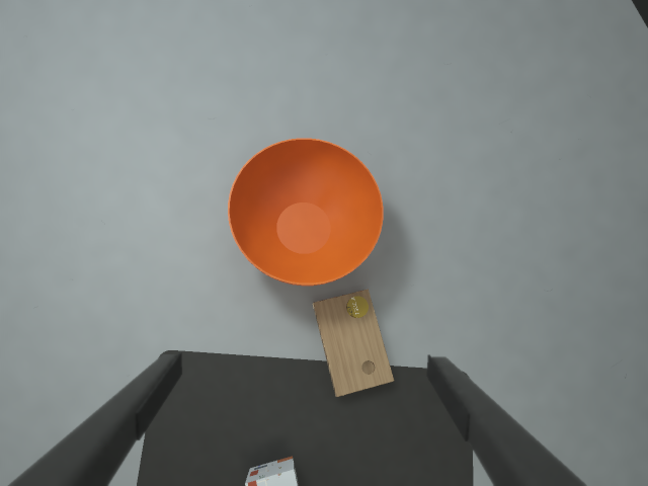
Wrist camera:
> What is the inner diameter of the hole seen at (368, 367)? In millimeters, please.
15 millimetres
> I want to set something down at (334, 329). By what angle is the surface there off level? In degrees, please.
0°
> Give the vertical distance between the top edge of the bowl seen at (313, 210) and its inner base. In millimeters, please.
71 millimetres
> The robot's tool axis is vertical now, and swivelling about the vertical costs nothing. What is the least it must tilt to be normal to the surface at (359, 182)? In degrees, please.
66°
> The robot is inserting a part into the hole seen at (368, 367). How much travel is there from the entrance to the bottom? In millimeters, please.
5 millimetres
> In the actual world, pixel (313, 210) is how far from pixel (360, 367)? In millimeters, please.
199 millimetres
